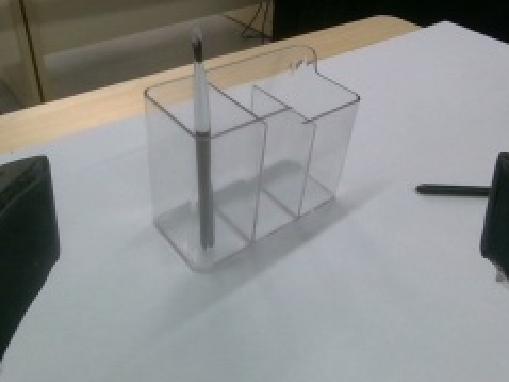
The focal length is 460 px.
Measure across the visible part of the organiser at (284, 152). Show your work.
Physical span ≈ 13.3 cm
Edges: (152, 185), (350, 127)
Span in pixels = sqrt((350 - 152)^2 + (185 - 127)^2) = 206 px
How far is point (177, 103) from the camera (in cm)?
27.6
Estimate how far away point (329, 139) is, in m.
0.294
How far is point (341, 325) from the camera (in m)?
0.259
